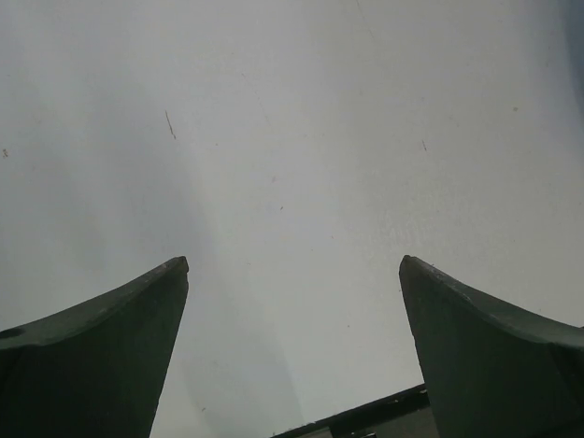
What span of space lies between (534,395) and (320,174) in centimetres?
28.9

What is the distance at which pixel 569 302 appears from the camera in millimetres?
389

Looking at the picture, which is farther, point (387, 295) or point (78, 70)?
point (387, 295)

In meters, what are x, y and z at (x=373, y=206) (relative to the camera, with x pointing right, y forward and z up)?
(0.079, 0.353, 0.012)

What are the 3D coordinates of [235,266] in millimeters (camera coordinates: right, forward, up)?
(-52, 340, -44)

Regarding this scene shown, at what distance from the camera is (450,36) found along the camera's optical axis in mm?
350

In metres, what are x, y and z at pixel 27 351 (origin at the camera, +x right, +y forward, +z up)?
(-0.044, 0.061, -0.022)

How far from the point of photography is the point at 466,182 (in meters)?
0.36

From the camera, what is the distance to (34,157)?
311 mm

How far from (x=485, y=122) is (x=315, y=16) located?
19.7 centimetres

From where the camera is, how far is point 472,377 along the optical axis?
8.8 cm

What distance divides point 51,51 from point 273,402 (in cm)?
37.2

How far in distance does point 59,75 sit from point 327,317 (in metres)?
0.32

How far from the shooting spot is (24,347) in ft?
0.20

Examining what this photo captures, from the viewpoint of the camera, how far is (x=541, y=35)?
0.36 m

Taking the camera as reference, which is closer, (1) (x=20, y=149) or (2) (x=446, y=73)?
(1) (x=20, y=149)

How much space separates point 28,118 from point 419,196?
357 millimetres

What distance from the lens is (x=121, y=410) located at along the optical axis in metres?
0.09

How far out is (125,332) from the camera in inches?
3.74

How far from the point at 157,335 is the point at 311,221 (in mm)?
241
